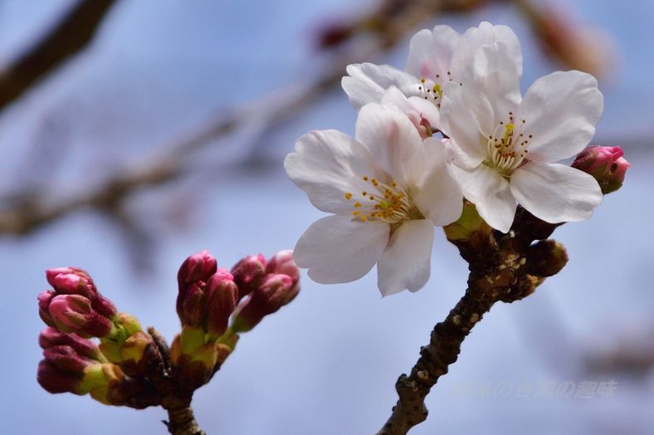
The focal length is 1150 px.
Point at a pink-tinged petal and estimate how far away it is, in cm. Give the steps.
Position in the image: (330, 169)
Endpoints: (292, 153), (367, 186)
Apparent size = √((367 − 292)² + (186 − 153)²) = 82 px
Physical size ≈ 1.4 cm
Distance = focal length × physical size / apparent size = 1150 × 1.4 / 82 = 19.6 cm
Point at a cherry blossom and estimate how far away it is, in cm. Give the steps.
Position in the image: (373, 201)
Endpoints: (377, 105), (380, 290)
Apparent size = √((380 − 377)² + (290 − 105)²) = 185 px
Physical size ≈ 3.2 cm
Distance = focal length × physical size / apparent size = 1150 × 3.2 / 185 = 19.9 cm
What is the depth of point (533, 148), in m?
0.204
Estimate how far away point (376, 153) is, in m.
0.200
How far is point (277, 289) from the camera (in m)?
0.222
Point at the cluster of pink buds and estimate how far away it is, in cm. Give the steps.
Position in the image: (148, 353)
Endpoints: (39, 365), (298, 288)
Apparent size = √((298 − 39)² + (365 − 288)²) = 270 px
Physical size ≈ 4.9 cm
Distance = focal length × physical size / apparent size = 1150 × 4.9 / 270 = 20.9 cm
